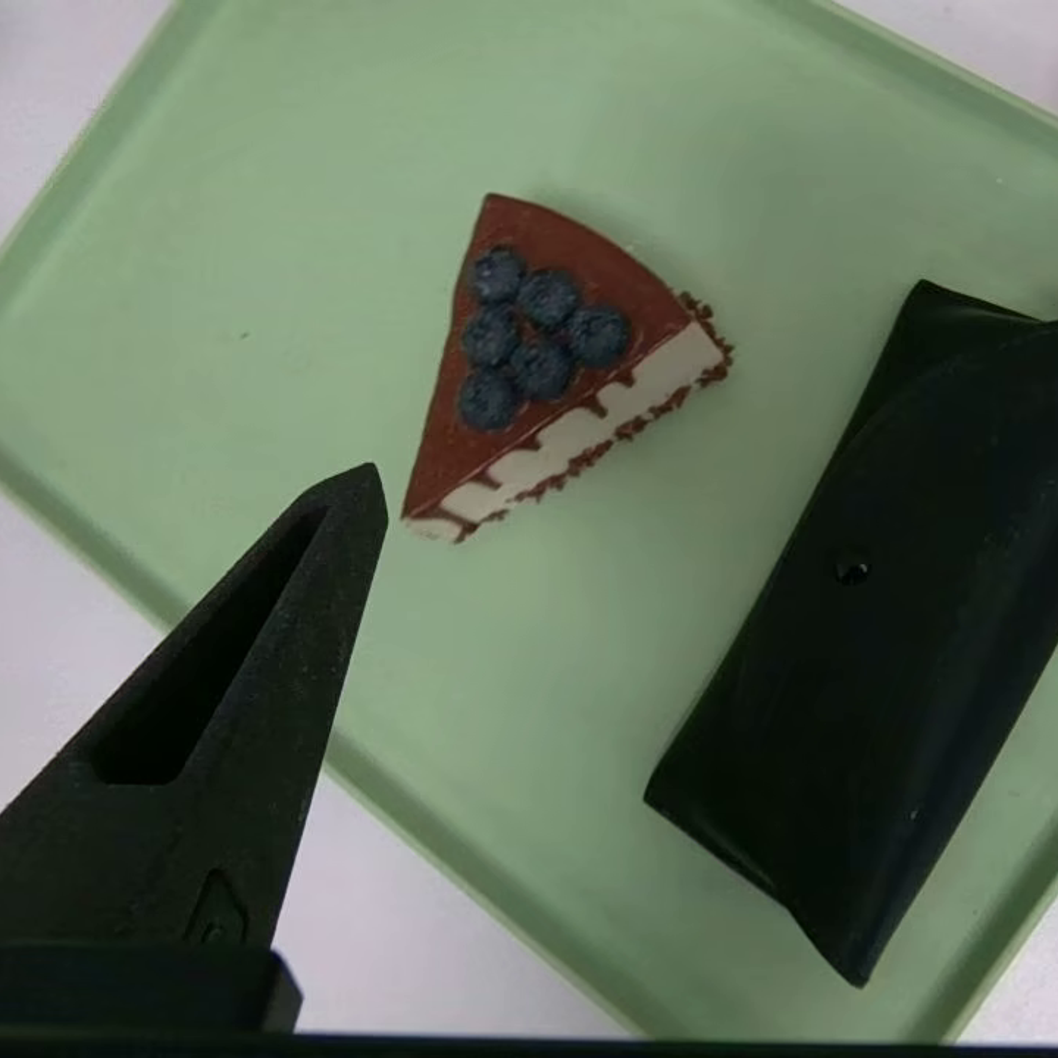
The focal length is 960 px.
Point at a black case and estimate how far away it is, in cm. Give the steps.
Position in the image: (828, 758)
Edges: (795, 532), (1044, 665)
Size in pixels = sqrt((1044 - 795)^2 + (665 - 532)^2) = 282 px
Physical size ≈ 6.7 cm
Distance = focal length * physical size / size in pixels = 960 * 6.7 / 282 = 22.8 cm
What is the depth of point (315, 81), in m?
0.319
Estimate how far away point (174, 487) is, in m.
0.307
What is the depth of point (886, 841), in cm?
21.8
